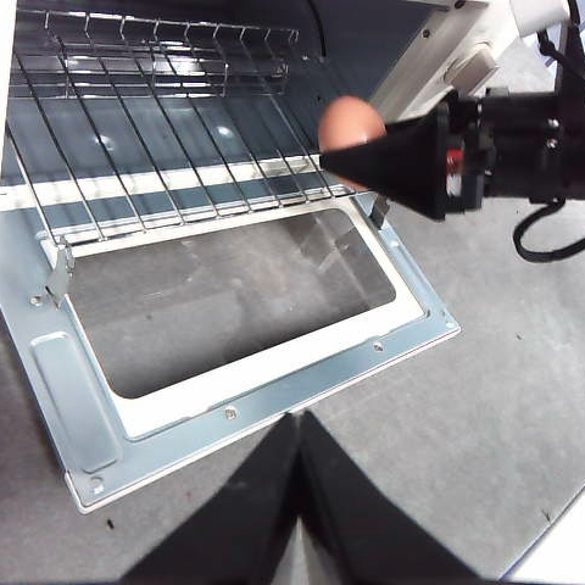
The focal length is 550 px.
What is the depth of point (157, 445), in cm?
27.3
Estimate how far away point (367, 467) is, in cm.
37.4
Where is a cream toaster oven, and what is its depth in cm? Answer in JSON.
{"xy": [194, 283], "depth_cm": 38.4}
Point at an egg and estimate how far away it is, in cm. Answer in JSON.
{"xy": [351, 122], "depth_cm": 34.4}
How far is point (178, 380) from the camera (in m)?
0.34
